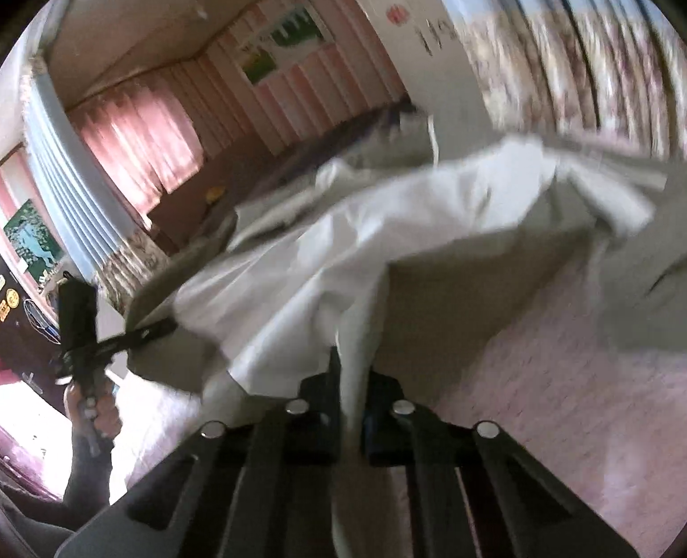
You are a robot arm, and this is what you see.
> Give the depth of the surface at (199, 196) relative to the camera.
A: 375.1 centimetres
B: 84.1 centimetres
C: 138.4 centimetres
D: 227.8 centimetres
D: 227.8 centimetres
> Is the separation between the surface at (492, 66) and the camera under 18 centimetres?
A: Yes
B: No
B: No
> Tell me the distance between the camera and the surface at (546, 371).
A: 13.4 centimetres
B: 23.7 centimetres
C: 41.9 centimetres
A: 13.4 centimetres
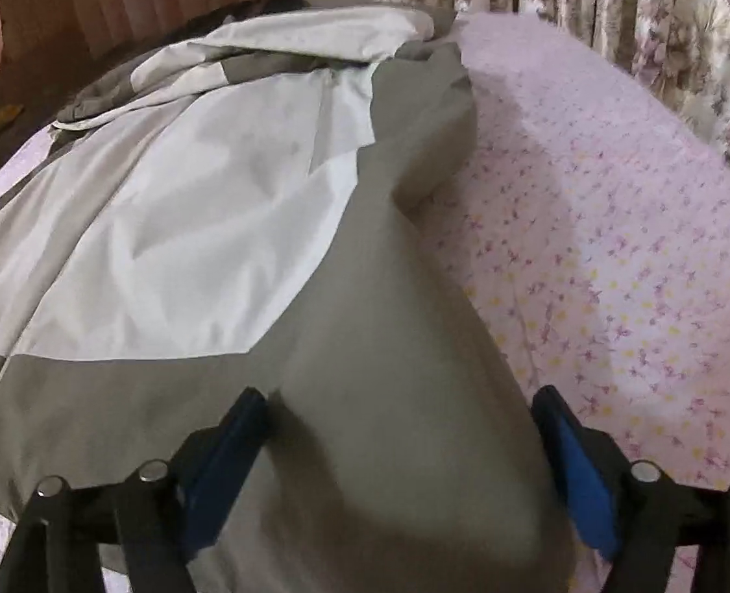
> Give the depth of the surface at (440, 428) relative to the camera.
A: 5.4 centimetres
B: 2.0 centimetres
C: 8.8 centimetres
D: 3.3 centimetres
C: 8.8 centimetres
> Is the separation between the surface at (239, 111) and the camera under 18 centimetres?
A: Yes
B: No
B: No
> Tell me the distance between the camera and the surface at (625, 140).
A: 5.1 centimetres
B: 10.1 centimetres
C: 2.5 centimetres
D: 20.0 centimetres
D: 20.0 centimetres
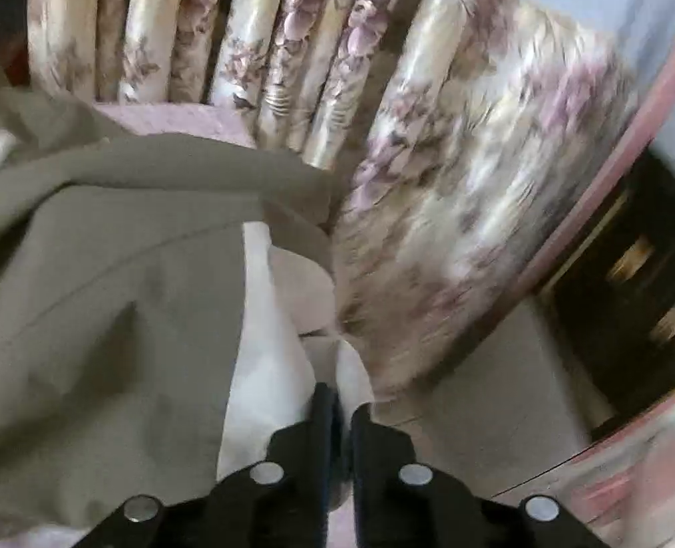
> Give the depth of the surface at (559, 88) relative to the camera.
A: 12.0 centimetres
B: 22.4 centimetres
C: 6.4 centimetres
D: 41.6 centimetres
D: 41.6 centimetres
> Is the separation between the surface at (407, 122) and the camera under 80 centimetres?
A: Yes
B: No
A: Yes
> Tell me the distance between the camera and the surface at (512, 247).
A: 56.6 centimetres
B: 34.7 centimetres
A: 56.6 centimetres
